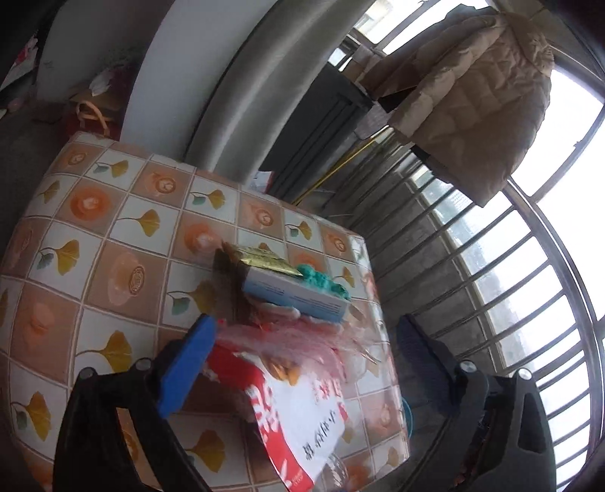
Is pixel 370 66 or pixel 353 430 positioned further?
pixel 370 66

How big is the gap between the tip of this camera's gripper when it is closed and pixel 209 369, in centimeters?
9.6

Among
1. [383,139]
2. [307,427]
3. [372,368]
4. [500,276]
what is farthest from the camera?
[383,139]

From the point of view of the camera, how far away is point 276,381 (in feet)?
0.549

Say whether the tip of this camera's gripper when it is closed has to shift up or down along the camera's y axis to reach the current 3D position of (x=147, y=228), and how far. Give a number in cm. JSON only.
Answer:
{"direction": "up", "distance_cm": 7.4}

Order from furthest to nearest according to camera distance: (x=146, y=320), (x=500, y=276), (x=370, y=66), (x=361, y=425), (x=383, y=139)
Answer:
(x=383, y=139), (x=370, y=66), (x=500, y=276), (x=361, y=425), (x=146, y=320)

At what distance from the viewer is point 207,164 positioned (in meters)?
0.689

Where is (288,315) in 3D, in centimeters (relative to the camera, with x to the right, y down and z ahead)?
(-1.6, 6.5, 24.9)

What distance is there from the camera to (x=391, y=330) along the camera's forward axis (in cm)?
111.7

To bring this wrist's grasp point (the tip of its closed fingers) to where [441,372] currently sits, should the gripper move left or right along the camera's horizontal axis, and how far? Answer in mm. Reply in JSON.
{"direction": "right", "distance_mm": 56}

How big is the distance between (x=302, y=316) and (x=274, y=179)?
31.02 inches

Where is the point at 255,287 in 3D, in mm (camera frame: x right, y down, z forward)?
(-54, 36, 262)

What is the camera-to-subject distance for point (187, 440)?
0.162 meters

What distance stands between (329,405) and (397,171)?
4.779 ft

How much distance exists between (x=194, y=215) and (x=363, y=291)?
37.6 centimetres

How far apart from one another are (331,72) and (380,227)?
96.3cm

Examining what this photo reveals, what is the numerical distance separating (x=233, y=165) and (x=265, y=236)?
480 millimetres

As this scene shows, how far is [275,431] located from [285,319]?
124mm

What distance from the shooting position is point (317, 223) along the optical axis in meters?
0.542

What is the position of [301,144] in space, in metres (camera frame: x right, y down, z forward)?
(-0.004, -0.427, 0.824)

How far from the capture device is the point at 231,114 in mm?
577

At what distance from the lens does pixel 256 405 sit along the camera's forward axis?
13.5cm

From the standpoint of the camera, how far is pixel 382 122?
3.617 ft

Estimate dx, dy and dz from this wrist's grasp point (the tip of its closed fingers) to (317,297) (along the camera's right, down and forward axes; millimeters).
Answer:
(18, 15, 140)

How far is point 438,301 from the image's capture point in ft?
3.043

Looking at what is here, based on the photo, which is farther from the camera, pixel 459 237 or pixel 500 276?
pixel 459 237
